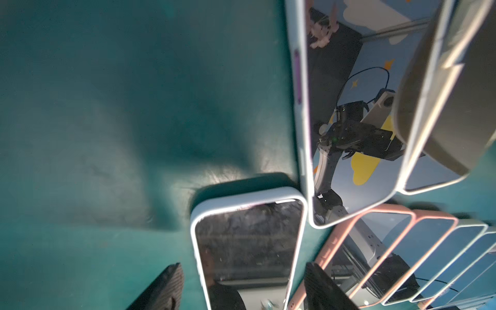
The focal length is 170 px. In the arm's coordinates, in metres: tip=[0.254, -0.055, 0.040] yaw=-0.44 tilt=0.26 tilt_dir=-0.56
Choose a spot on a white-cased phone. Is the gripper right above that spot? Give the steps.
White-cased phone: pixel (247, 242)
Where the gripper would land: (236, 236)
Error right in the picture ~ 0.007 m
Error up in the picture ~ -0.007 m
Picture right, in the arm's axes = (cos(yaw), sin(yaw)) = (cos(-0.44), sin(-0.44)) = (0.905, -0.426)
Picture up, in the arm's axes = (-sin(yaw), cos(yaw)) = (0.426, 0.905)
Move = error right * picture right + error up * picture up = 0.007 * (0.905, -0.426) + (-0.007) * (0.426, 0.905) = (0.003, -0.009) m
Goal = tip + move = (0.254, -0.055) + (0.003, -0.009) = (0.257, -0.064) m
Distance to move = sqrt(0.003**2 + (-0.009)**2) = 0.009 m
Lined up (within 0.02 m)? 0.009 < 0.02, so yes
